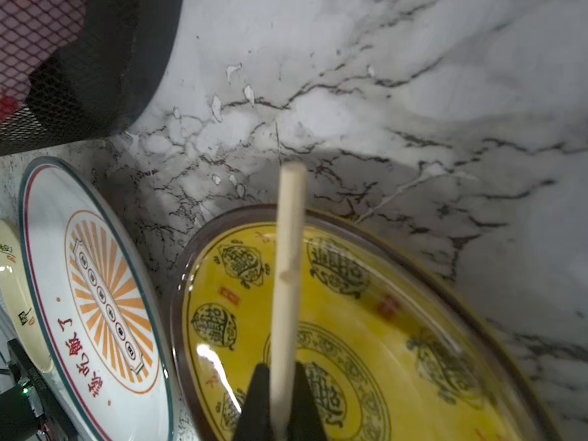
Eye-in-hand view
please estimate depth for the surface at <423, 61>
Maybe 3.4 inches.
What distance separates the surface at <519, 372> from the camera?
Approximately 3.3 inches.
Estimate the depth separation of the surface at <222, 40> relative to the surface at <408, 101>.
It's 1.2 inches farther away.
Compute the depth of the surface at <52, 278> in camera coordinates.
Close to 10.9 inches.
Would you say the surface at <293, 353> lies more than 1 inch from where the camera is? Reply YES or NO.
YES
